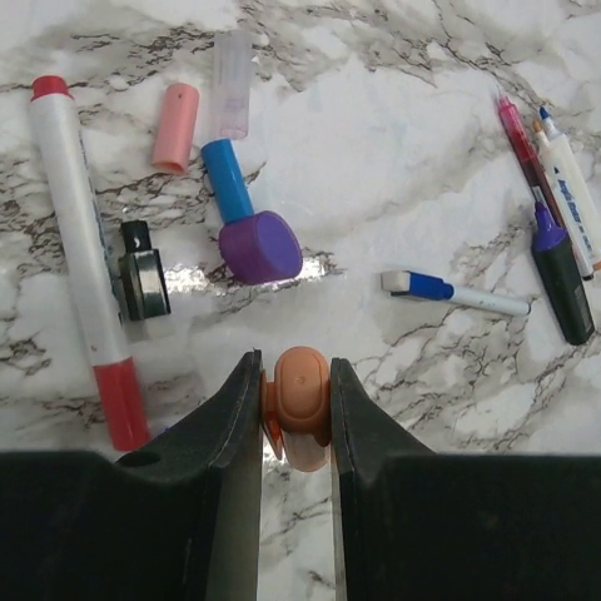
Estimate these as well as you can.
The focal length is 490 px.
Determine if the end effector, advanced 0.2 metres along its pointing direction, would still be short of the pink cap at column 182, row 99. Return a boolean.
false
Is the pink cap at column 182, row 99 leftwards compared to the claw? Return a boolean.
true
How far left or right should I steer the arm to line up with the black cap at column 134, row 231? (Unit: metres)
That's 0.057 metres to the left.
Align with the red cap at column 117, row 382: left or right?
Left!
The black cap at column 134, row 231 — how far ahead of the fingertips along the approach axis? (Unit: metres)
Approx. 0.043 metres.
